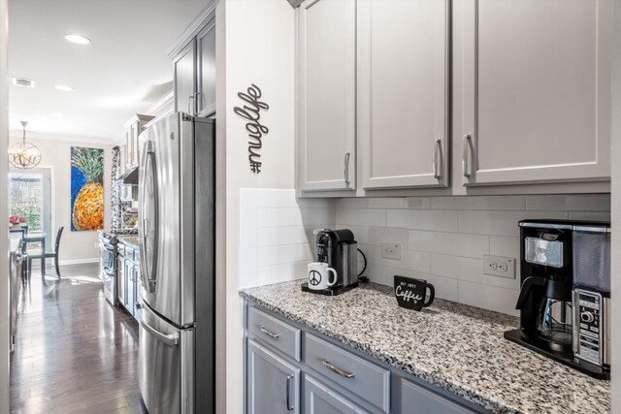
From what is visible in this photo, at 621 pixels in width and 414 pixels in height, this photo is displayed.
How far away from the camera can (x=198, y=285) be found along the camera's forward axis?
6.11 feet

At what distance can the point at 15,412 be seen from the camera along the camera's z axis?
2283 mm

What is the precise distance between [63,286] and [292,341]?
5.73 m

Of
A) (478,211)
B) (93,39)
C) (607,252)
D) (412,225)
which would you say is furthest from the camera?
(93,39)

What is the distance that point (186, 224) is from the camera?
71.7 inches

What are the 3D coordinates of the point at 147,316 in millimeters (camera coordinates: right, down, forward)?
(-995, 667, 2145)

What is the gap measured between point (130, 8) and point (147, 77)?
4.97 feet

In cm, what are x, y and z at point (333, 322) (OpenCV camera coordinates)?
(9, 44, 134)

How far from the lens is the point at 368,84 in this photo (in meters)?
1.58

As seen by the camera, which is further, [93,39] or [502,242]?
[93,39]

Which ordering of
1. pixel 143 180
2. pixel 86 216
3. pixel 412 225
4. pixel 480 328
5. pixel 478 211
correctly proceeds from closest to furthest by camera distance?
pixel 480 328
pixel 478 211
pixel 412 225
pixel 143 180
pixel 86 216

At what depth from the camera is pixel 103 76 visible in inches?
159

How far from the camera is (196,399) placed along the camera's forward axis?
6.10ft

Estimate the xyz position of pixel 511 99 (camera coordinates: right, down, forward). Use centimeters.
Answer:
(64, -34, 112)

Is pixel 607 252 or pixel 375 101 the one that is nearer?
pixel 607 252

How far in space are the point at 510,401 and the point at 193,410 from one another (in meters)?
1.62

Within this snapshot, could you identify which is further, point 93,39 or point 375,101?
point 93,39

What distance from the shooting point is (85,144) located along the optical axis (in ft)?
25.3

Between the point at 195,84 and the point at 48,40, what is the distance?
6.05 ft

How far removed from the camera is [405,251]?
1.82 m

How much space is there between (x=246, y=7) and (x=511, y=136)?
144cm

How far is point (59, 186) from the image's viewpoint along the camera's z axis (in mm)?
7406

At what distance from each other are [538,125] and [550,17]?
311mm
